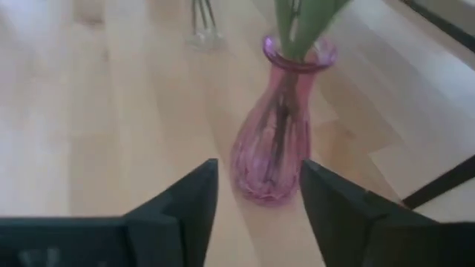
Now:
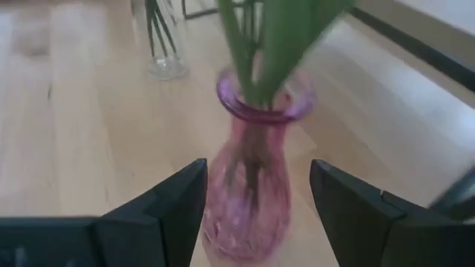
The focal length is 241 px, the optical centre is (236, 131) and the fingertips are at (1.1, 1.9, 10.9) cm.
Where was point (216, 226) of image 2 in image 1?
[245, 170]
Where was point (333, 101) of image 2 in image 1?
[360, 79]
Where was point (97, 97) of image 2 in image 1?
[146, 63]
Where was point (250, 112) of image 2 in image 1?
[286, 62]
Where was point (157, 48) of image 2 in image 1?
[199, 21]
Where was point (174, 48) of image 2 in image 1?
[213, 22]
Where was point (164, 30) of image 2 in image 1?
[206, 4]
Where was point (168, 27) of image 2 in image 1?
[210, 1]
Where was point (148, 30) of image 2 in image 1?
[191, 3]
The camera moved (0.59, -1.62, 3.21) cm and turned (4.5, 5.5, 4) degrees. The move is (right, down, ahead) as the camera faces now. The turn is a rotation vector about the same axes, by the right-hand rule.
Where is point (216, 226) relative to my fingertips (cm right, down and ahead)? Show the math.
In image 1: (245, 170)
Lens distortion: small
Corrected for the turn = (245, 170) rotated by (-4.5, -5.5, -4) degrees = (225, 190)
Shift in y = 190 - 226 = -36 px
Pixels from centre = 190 - 131 = 59 px
Depth = (focal length * move down - pixels from centre * move ahead) / shift = (241 * (-1.62) - 59 * 3.21) / (-36) = (-390.42 - 189.39) / (-36) = -579.81 / (-36) = 16.1 cm
Right of the camera = (x - centre x) * depth / focal length = (216 - 236) * 16.1 / 241 = -1.3 cm
Down from the camera = (y - centre y) * depth / focal length = (226 - 131) * 16.1 / 241 = 6.3 cm
Offset = (right, down, depth) - fingertips = (-1.3, 6.3, 16.1) - (1.1, 1.9, 10.9) = (-2.4, 4.4, 5.2) cm
Between the fingers? no
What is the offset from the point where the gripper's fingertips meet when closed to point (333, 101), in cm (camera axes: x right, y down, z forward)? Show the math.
In image 1: (360, 79)
Lens distortion: small
Corrected for the turn = (360, 79) rotated by (-4.5, -5.5, -4) degrees = (328, 93)
Shift in y = 93 - 101 = -8 px, too small to triangulate
Estimated depth ≈ 29.0 cm
Right of the camera = (x - centre x) * depth / focal length = (333 - 236) * 29.0 / 241 = 11.7 cm
Down from the camera = (y - centre y) * depth / focal length = (101 - 131) * 29.0 / 241 = -3.6 cm
Offset = (right, down, depth) - fingertips = (11.7, -3.6, 29.0) - (1.1, 1.9, 10.9) = (10.6, -5.5, 18.1) cm
Between the fingers? no
